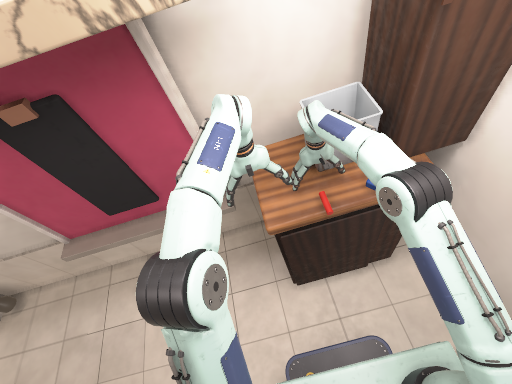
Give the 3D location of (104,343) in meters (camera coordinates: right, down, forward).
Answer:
(-0.984, 0.984, 1.724)

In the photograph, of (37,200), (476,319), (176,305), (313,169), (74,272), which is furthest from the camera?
(74,272)

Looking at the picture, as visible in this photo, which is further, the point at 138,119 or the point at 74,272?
the point at 74,272

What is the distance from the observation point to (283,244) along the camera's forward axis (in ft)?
3.57

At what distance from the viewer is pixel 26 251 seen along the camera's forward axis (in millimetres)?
1703

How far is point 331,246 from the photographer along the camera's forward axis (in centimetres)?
121.6

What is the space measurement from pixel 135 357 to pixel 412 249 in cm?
179.6

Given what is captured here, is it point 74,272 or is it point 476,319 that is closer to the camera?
point 476,319

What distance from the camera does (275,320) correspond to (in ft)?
5.17

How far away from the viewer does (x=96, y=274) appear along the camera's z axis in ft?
6.64

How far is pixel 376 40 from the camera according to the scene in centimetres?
84.4

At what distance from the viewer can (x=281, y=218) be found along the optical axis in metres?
0.98

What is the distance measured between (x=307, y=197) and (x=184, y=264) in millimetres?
740

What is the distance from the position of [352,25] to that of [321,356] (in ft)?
4.57

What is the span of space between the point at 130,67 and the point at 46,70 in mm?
248

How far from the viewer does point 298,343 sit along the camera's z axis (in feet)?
4.88

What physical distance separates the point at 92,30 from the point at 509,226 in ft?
4.20

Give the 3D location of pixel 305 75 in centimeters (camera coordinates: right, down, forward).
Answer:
(20.8, -48.9, 111.6)

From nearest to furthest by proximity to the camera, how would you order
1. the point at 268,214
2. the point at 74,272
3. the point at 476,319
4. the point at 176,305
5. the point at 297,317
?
the point at 176,305, the point at 476,319, the point at 268,214, the point at 297,317, the point at 74,272

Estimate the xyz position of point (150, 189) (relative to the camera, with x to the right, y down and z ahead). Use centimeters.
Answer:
(-54.1, -1.3, 136.1)

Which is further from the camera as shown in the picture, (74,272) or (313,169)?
(74,272)

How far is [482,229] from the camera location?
103.1 cm

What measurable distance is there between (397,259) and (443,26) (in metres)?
1.35
